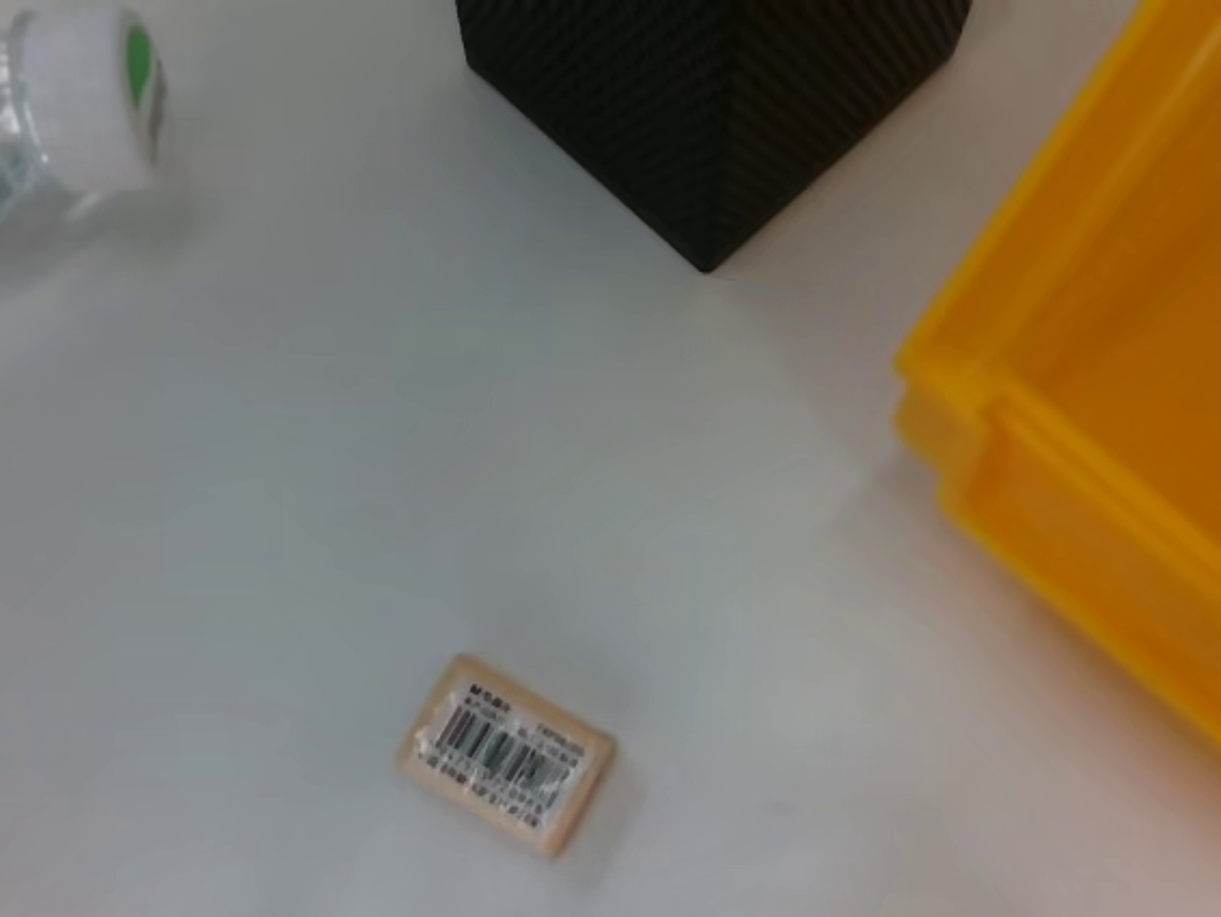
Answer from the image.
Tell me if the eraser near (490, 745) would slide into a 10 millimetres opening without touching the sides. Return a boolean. false
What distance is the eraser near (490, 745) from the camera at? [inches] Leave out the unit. 8.6
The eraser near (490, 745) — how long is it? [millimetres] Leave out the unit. 32
